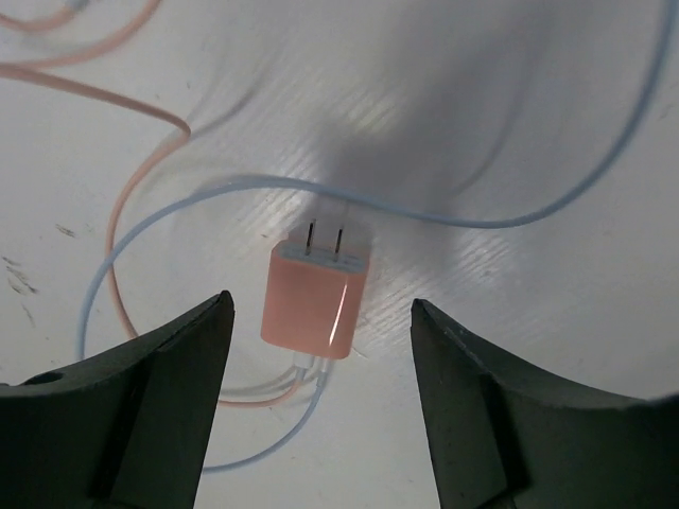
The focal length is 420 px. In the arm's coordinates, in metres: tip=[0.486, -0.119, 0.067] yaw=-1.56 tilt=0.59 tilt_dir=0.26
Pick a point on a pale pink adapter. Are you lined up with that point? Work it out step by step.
Pale pink adapter: pixel (316, 281)
Going straight down, the gripper lands at: (332, 284)
Gap right in the image ≈ -0.006 m
Gap up in the image ≈ 0.001 m
Image right, in the arm's axes = (cos(yaw), sin(yaw)) = (cos(-1.56), sin(-1.56)) = (0.011, -1.000)
Image up, in the arm's axes = (-sin(yaw), cos(yaw)) = (1.000, 0.011)
Move = gap right * image right + gap up * image up = -0.006 * (0.011, -1.000) + 0.001 * (1.000, 0.011) = (0.001, 0.006) m
New position = tip + move = (0.486, -0.119) + (0.001, 0.006) = (0.487, -0.113) m
Distance to move = sqrt(0.001^2 + 0.006^2) = 0.006 m
Lined up (within 0.02 m)? 0.006 < 0.02, so yes
